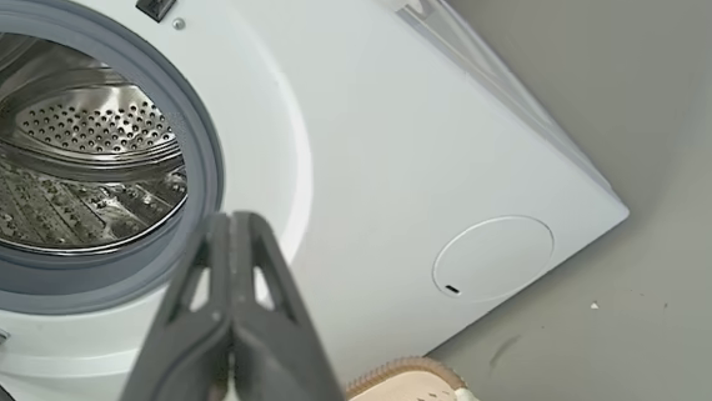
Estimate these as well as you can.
sensor-to-point (155, 50) distance: 44.6 cm.
sensor-to-point (397, 367) distance: 55.8 cm.
sensor-to-point (557, 43) distance: 85.7 cm.
sensor-to-point (282, 116) distance: 49.7 cm.
sensor-to-point (578, 265) distance: 67.8 cm.
sensor-to-point (671, 198) distance: 64.7 cm.
point (487, 128) depth from viewpoint: 52.8 cm.
point (397, 367) / point (155, 50) distance: 33.7 cm.
